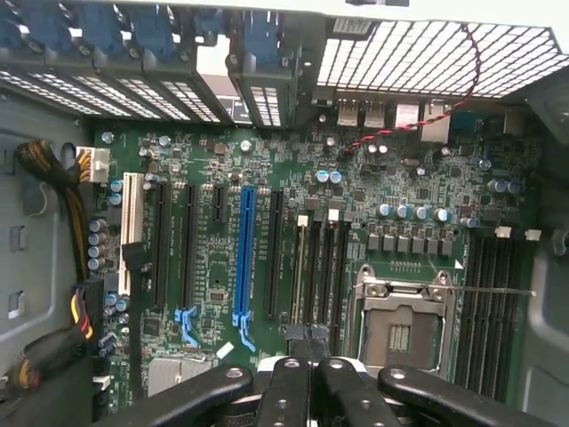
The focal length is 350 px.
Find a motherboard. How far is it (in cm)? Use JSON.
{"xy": [269, 231], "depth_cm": 24.7}
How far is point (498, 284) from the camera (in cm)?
24.7
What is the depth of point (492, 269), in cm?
25.0
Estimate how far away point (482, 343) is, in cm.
25.2
